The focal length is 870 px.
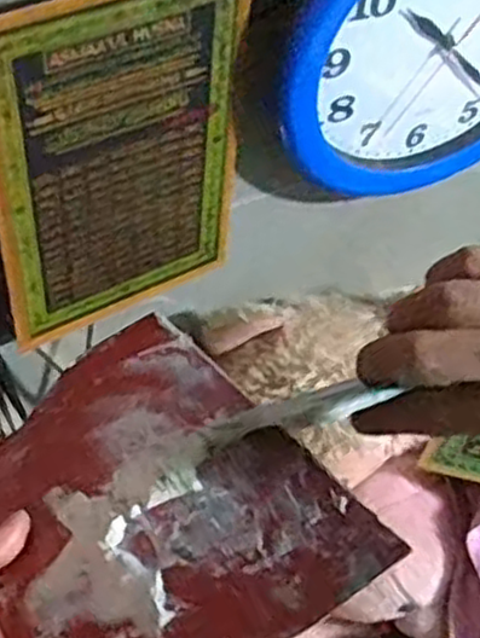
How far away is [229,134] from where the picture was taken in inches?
26.79

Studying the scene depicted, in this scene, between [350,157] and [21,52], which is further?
[350,157]

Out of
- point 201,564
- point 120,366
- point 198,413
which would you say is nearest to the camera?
point 201,564

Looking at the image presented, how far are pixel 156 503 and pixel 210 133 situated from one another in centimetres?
37.9

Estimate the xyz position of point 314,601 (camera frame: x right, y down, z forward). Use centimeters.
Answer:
(2.6, 10.0, 30.5)

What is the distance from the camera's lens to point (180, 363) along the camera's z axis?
42.6 cm

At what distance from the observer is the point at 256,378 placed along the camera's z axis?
2.603 ft

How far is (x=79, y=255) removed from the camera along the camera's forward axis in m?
0.67

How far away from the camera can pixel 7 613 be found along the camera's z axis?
345 millimetres

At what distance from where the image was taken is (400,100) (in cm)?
71.6

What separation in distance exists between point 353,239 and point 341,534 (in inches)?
22.44

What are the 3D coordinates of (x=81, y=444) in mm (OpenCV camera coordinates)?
(-73, 58, 404)

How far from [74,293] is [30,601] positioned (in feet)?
1.23

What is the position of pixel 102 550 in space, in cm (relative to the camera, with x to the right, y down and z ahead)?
(-5.6, 9.3, 34.9)

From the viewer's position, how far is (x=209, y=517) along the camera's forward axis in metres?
0.35

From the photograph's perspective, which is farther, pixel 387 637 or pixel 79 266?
pixel 387 637

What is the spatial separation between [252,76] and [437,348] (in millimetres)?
416

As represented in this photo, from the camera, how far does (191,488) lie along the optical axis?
0.36 metres

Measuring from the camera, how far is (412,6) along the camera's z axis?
64.0 cm

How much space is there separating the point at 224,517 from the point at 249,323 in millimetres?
447

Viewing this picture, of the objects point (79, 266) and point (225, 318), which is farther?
point (225, 318)

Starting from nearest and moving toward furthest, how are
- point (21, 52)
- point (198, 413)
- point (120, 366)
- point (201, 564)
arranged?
point (201, 564) < point (198, 413) < point (120, 366) < point (21, 52)

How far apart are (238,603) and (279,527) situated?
0.113 feet
